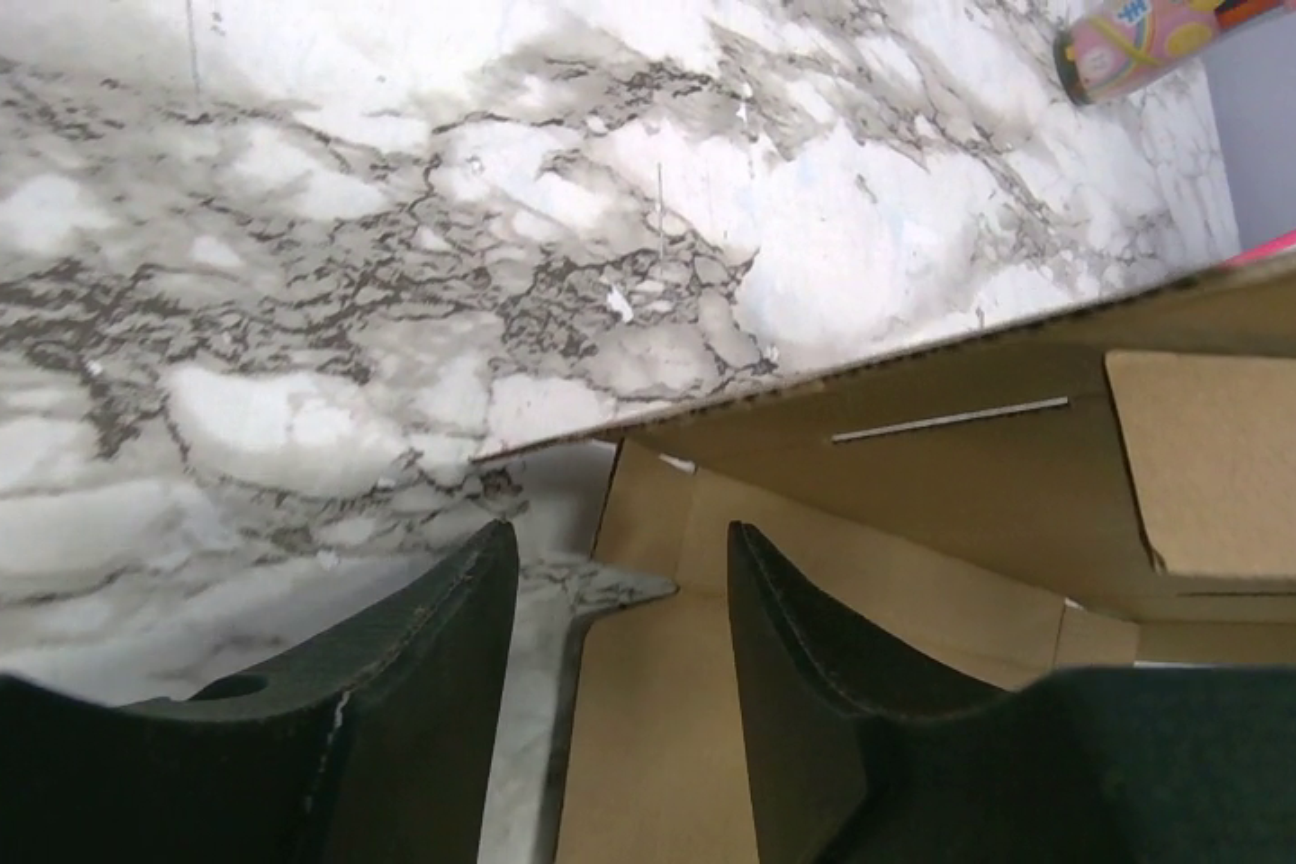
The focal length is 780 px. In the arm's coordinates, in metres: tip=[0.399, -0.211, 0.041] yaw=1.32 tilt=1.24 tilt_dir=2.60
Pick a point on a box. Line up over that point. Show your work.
Box: at (1097, 485)
Going straight down, the gripper lands at: (547, 552)
Gap right in the picture ≈ 0.073 m
Gap up in the picture ≈ 0.010 m
Picture right, in the arm's axes = (cos(yaw), sin(yaw)) = (cos(1.32), sin(1.32)) = (0.248, 0.969)
Picture up, in the arm's axes = (-sin(yaw), cos(yaw)) = (-0.969, 0.248)
Move = gap right × picture right + gap up × picture up = 0.073 × (0.248, 0.969) + 0.010 × (-0.969, 0.248) = (0.008, 0.073) m
Goal = tip + move = (0.399, -0.211) + (0.008, 0.073) = (0.407, -0.138) m
Length of the move = √(0.008² + 0.073²) = 0.073 m
Already lined up (within 0.02 m)? 0.073 ≥ 0.02, so no
